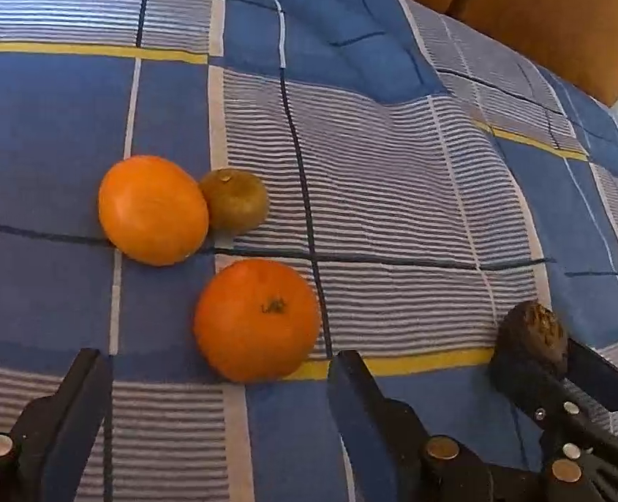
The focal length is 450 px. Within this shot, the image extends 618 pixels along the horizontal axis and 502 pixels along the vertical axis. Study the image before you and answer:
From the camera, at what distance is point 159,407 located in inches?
5.10

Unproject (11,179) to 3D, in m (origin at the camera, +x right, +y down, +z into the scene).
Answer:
(-0.113, -0.028, 0.144)

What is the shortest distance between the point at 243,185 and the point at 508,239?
152 millimetres

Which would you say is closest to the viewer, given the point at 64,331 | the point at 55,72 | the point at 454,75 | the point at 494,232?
the point at 64,331

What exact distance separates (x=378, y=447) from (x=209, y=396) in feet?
0.237

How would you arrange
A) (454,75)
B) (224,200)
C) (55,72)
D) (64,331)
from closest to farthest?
(64,331) → (224,200) → (55,72) → (454,75)

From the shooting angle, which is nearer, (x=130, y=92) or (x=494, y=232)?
(x=130, y=92)

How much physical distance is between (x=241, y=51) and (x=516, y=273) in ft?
0.620

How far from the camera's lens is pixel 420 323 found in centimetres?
18.8

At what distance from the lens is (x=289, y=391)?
0.151 metres

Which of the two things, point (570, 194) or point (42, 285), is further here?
point (570, 194)

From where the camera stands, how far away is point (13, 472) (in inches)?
2.35

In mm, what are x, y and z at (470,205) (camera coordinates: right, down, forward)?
(91, -24, 238)

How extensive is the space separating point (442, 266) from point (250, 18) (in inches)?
6.61

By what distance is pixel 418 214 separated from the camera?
221mm

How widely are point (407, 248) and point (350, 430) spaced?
0.122 meters

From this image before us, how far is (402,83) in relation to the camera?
0.258 meters

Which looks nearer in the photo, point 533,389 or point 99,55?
point 533,389

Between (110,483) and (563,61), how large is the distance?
61.3cm

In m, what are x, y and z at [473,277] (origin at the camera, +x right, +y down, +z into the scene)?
(0.083, 0.013, 0.216)

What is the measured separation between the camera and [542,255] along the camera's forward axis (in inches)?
8.92

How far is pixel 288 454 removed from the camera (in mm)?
138

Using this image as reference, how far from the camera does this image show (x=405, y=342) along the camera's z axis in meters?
0.181
